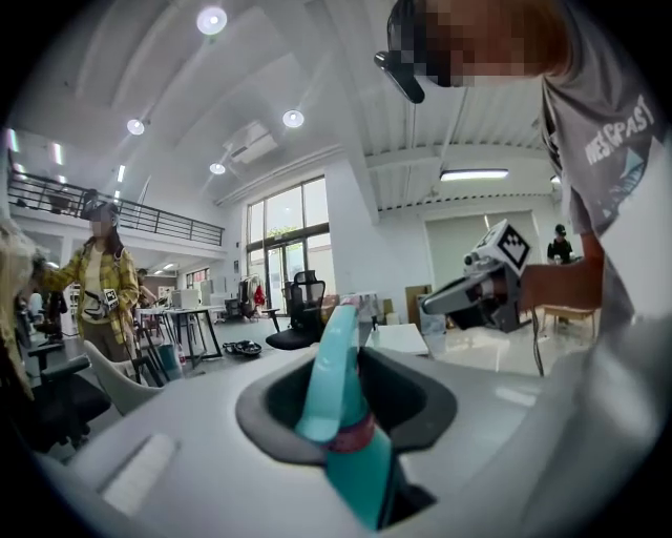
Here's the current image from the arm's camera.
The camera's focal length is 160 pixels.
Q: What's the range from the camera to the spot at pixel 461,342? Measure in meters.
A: 2.210 meters
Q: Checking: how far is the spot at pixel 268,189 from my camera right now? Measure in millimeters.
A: 5044 millimeters
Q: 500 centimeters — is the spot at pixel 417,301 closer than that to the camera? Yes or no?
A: yes
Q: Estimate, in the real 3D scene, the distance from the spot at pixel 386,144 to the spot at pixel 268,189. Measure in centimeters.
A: 474.9 centimeters
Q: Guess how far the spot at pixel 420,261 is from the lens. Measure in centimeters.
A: 353.5 centimeters
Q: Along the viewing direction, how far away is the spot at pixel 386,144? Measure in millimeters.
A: 1710 millimeters
